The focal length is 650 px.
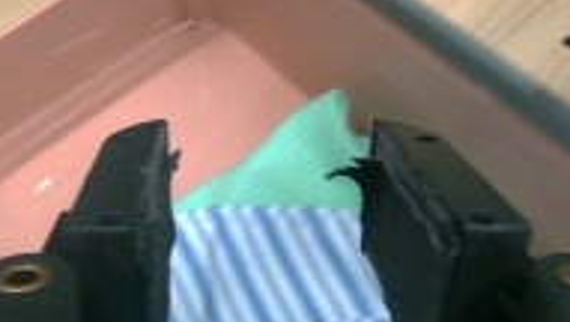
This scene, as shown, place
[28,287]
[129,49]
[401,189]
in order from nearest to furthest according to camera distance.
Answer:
[28,287] → [401,189] → [129,49]

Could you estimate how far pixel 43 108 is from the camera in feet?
1.001

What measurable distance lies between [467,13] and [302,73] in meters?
0.091

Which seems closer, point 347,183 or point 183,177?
point 347,183

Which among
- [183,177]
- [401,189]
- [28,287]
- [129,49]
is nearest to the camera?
[28,287]

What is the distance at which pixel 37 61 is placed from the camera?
289 mm

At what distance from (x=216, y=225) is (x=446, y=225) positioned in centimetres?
15.9

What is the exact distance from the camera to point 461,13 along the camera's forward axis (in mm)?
320

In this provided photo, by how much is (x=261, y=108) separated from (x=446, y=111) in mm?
104

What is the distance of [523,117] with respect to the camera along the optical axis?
0.186 meters

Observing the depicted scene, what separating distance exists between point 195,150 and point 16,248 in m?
0.090

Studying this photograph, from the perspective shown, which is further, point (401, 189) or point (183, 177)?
point (183, 177)

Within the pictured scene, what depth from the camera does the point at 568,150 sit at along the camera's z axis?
0.179 m

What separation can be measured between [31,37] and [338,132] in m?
0.144

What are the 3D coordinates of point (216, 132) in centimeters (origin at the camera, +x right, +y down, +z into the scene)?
(-3.2, -1.3, 29.4)

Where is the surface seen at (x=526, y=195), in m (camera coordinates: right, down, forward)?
(0.073, 0.011, 0.205)

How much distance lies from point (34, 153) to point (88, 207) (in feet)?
0.770

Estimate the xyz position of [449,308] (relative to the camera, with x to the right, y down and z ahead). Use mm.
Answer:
(20, 18, 81)

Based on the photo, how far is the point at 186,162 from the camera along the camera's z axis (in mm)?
287

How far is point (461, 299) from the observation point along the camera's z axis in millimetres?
81

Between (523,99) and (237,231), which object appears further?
(237,231)

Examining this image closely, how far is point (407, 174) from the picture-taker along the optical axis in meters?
0.096

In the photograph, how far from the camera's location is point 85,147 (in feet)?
0.971
